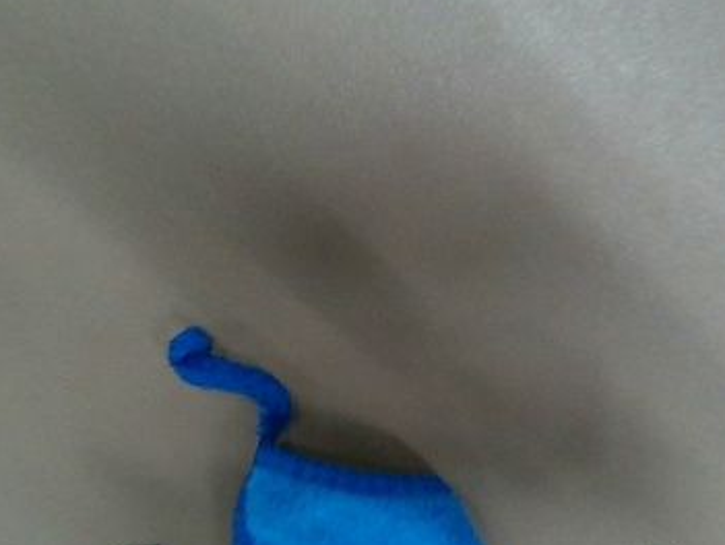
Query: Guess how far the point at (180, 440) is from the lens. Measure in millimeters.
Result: 208 mm.
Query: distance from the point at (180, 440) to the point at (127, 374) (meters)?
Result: 0.021 m.
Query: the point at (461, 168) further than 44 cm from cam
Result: No.
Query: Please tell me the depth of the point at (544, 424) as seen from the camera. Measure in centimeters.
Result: 19.5 cm.
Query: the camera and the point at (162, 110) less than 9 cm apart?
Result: No.
